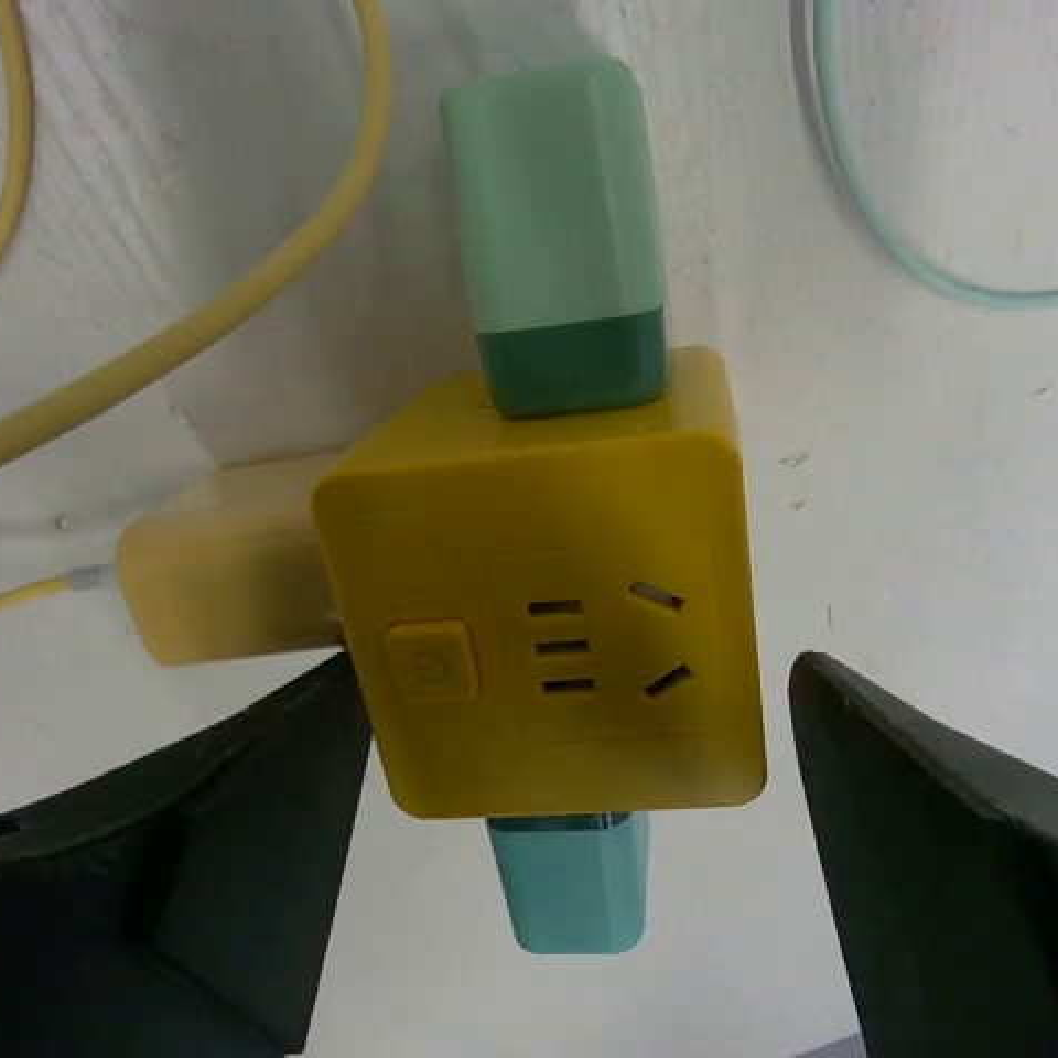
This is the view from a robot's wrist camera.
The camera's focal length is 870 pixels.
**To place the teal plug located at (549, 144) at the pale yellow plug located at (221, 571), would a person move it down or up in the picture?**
Down

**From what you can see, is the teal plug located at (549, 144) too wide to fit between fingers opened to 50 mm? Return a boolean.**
False

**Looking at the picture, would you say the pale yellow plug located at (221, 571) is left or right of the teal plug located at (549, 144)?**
Left

